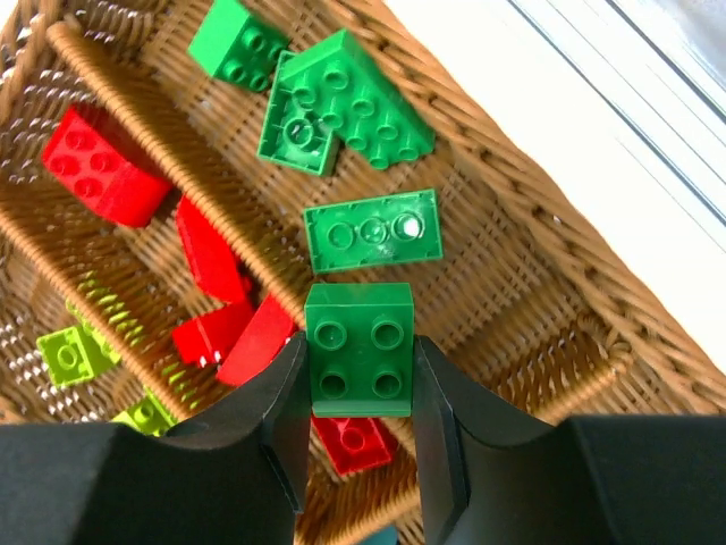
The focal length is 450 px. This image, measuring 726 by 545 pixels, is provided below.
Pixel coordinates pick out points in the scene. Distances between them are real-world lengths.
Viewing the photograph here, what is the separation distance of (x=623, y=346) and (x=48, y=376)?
1.029 ft

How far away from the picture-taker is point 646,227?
21.4 centimetres

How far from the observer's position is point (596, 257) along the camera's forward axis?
0.149 metres

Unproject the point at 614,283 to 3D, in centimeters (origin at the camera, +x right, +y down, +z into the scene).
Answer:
(8.3, 0.2, 15.1)

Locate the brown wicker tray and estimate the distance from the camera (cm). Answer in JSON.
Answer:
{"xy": [545, 193], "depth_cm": 14.9}

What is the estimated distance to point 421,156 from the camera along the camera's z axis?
0.687 ft

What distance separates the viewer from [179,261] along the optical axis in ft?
0.845

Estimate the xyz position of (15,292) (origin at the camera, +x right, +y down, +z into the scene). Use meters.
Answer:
(-0.234, 0.009, 0.290)

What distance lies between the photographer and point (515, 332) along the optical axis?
0.215 meters

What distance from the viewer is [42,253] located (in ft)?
0.704

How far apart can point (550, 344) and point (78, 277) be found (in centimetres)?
23.2

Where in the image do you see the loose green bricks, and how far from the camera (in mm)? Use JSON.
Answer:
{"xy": [371, 231], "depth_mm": 211}

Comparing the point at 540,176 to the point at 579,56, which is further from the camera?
the point at 579,56

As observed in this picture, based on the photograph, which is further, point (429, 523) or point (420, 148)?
point (420, 148)

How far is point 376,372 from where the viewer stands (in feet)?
0.437

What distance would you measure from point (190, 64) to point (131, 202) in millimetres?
79

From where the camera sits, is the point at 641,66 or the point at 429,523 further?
the point at 641,66

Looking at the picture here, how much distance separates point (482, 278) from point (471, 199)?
38 mm

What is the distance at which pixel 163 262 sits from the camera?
261 millimetres
